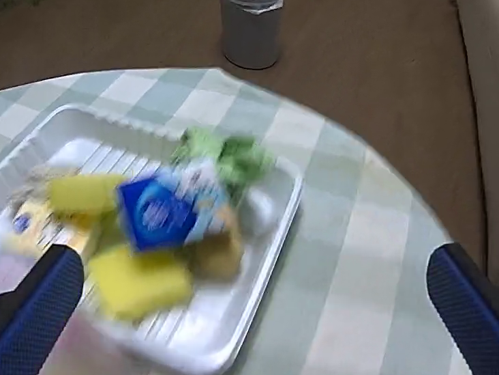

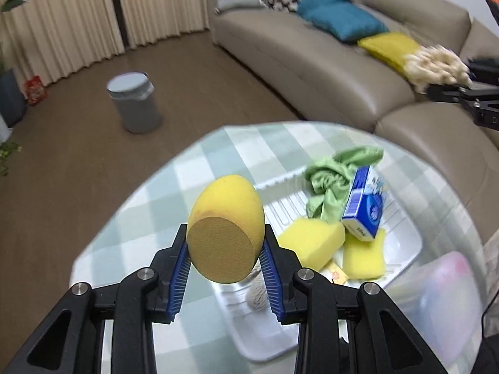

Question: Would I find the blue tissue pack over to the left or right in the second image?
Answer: right

